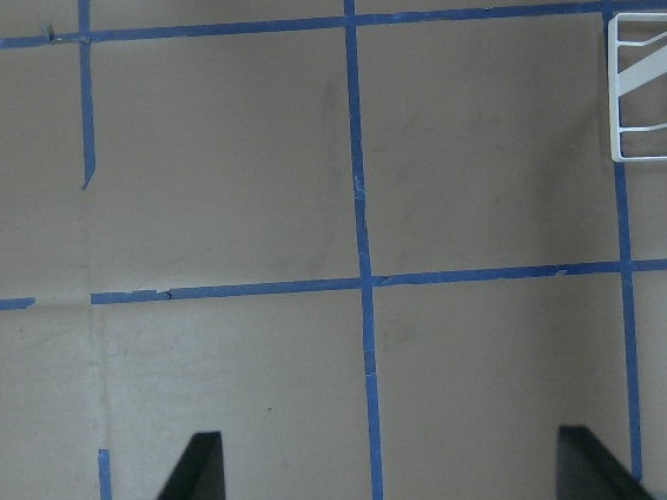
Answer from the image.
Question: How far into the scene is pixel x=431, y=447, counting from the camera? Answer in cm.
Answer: 49.7 centimetres.

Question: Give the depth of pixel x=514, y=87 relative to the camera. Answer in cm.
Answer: 49.2 centimetres.

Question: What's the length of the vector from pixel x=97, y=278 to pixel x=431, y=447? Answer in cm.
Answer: 34.1 centimetres.

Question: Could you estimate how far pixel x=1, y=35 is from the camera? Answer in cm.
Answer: 50.3 centimetres.

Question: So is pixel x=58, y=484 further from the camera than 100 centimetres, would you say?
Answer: Nope.

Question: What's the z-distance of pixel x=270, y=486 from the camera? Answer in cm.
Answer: 50.1 centimetres.

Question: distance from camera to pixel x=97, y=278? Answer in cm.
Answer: 50.3 centimetres.

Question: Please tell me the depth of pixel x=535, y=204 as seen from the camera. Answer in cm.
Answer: 49.3 centimetres.

